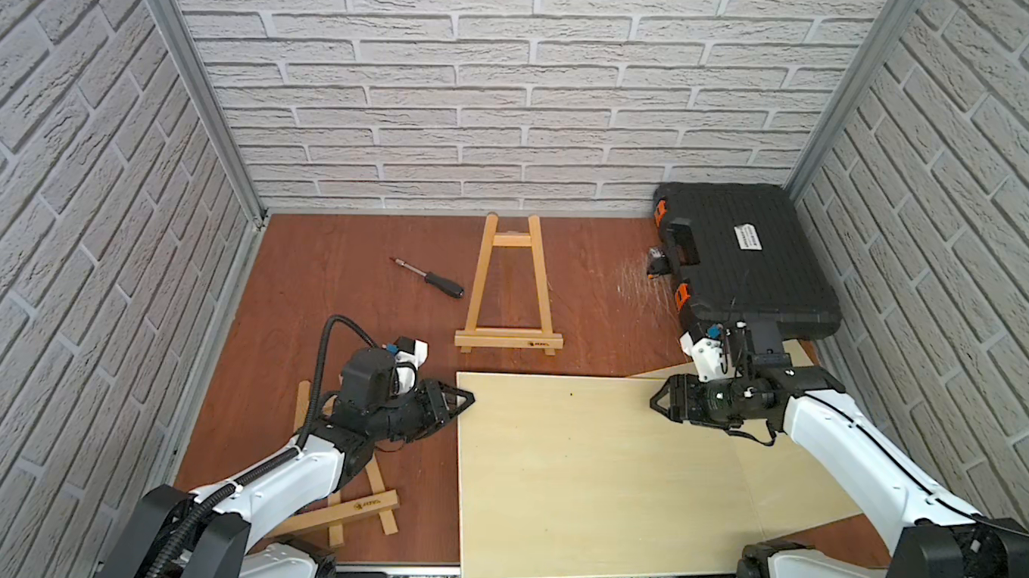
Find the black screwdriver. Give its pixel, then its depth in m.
(449, 287), 1.090 m
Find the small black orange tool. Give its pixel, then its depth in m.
(658, 265), 1.131 m
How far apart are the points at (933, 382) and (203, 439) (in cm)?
115.9
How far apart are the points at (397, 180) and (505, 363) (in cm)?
47.9
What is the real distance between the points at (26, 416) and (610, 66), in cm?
100.9
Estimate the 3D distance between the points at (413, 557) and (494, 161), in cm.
75.6
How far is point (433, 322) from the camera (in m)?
1.048
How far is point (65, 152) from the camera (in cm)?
69.8
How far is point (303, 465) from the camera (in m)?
0.574
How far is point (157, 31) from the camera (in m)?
0.902
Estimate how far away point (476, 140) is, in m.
1.127
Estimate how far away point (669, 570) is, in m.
0.770
